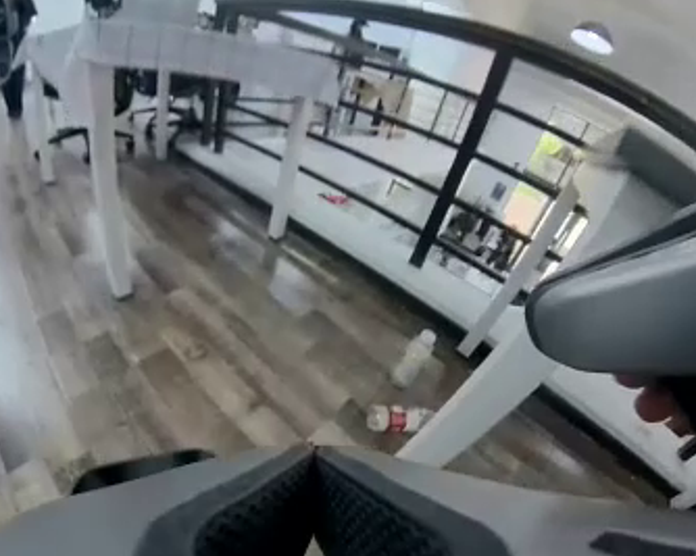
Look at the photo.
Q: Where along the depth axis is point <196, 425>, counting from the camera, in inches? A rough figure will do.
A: 25 inches.
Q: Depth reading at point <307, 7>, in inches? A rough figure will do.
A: 44 inches.
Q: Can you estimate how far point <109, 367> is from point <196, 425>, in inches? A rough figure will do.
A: 11 inches.
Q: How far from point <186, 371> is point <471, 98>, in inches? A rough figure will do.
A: 48 inches.
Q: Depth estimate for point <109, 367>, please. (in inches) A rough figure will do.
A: 26 inches.
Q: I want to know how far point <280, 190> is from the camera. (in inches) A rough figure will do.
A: 50 inches.
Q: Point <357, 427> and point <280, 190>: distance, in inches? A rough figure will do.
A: 37 inches.
